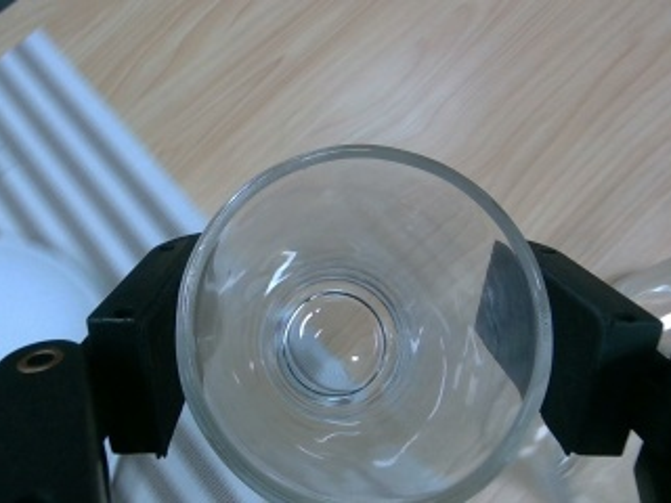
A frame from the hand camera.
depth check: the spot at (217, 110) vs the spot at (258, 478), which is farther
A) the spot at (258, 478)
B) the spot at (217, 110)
B)

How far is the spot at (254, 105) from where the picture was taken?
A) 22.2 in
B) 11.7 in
B)

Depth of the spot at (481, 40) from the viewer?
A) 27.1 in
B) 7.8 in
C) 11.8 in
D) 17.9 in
C)

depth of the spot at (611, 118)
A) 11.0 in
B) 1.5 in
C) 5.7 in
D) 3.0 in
A)

